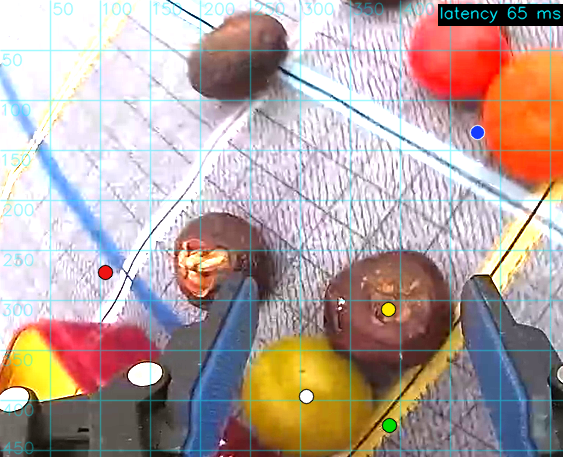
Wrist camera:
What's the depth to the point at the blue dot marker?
13.7 centimetres.

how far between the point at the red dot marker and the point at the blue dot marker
15.8 centimetres.

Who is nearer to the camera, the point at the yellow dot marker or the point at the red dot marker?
The point at the yellow dot marker.

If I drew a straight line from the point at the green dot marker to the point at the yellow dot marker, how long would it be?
4.4 centimetres.

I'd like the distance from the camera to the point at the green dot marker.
13.5 centimetres.

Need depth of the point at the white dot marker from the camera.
11.8 centimetres.

